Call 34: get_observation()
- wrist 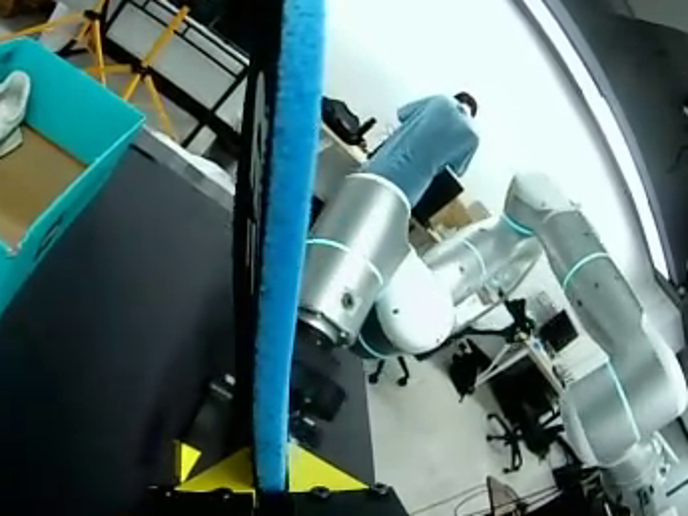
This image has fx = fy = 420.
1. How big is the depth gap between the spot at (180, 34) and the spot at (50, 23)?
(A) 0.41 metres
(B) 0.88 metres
(B)
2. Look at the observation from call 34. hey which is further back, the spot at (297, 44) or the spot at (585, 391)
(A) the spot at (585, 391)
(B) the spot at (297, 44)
(A)
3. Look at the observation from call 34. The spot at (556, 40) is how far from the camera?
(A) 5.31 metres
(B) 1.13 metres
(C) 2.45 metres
(C)
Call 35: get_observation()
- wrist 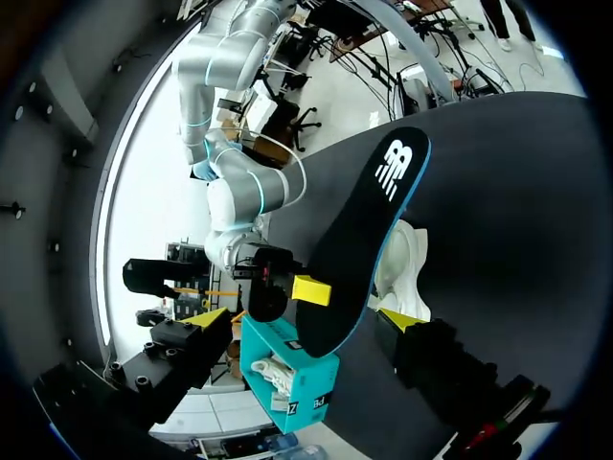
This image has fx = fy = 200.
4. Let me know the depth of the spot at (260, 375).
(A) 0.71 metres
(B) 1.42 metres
(A)
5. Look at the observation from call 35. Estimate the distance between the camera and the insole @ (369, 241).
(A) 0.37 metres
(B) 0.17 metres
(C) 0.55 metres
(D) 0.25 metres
(B)
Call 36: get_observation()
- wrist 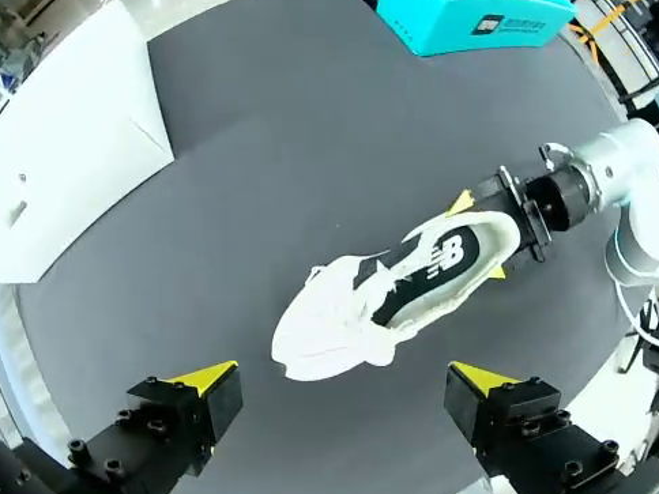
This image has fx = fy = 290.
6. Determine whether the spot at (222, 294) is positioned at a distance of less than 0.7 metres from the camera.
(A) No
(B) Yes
(B)
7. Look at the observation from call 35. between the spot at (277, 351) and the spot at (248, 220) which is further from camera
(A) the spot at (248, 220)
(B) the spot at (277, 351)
(B)
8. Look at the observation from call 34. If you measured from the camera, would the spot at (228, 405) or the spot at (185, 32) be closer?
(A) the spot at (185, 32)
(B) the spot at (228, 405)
(B)
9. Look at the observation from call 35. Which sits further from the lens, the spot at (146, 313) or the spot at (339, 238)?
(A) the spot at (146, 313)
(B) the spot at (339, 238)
(A)
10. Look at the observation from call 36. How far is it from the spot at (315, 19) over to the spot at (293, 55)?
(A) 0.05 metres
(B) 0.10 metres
(B)
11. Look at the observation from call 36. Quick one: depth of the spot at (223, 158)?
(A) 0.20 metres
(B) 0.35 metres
(B)
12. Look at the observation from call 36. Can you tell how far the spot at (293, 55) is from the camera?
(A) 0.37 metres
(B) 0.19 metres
(A)
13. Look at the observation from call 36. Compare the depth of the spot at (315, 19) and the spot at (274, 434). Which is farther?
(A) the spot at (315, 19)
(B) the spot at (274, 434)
(A)
